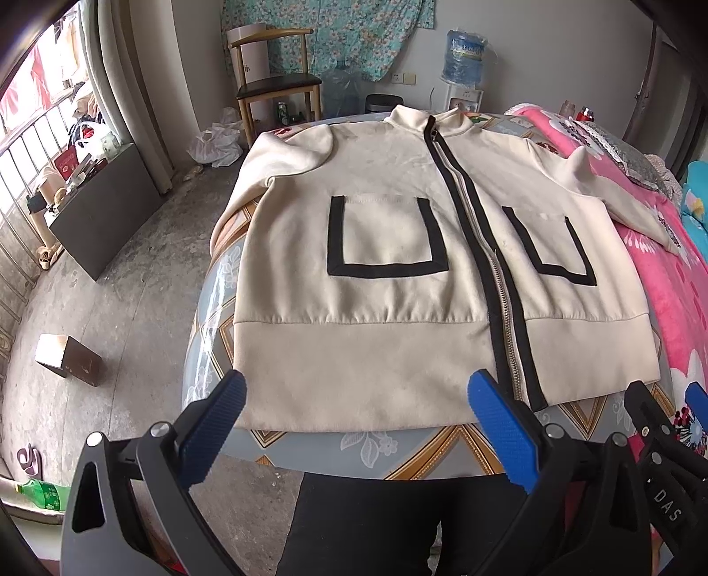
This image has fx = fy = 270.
Can you estimate how far the point at (168,430) is from the jacket located at (398,318)?
Answer: 7.3 inches
Can you estimate how far the point at (391,366) is from the point at (381,374)?
Answer: 0.4 inches
Can you estimate how far the point at (228,172) is from the point at (283,109)?
Answer: 25.2 inches
Can you estimate how far the point at (236,243) is from the point at (250,519)?
Answer: 25.5 inches
The point at (236,243): less than 21 inches from camera? Yes or no?
Answer: Yes
Range to the jacket located at (398,318)?
Answer: 8.7 inches
Between the point at (391,366) and the point at (228,172), what's closest to the camera?
Answer: The point at (391,366)
quick check: the point at (283,109) or the point at (168,430) closer to cam?
Answer: The point at (168,430)
